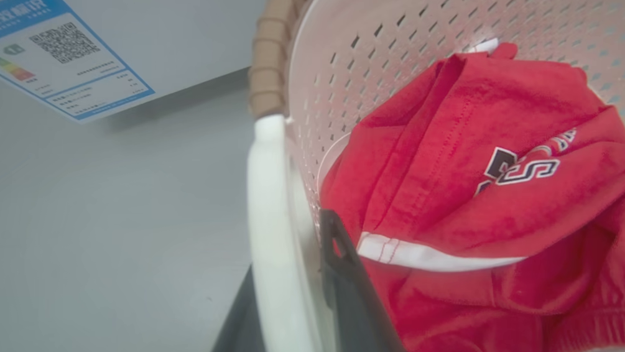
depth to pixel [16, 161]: 27 centimetres
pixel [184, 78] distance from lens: 24 centimetres
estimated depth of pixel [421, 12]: 14 centimetres
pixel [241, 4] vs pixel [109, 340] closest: pixel [241, 4]
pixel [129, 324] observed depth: 24 centimetres
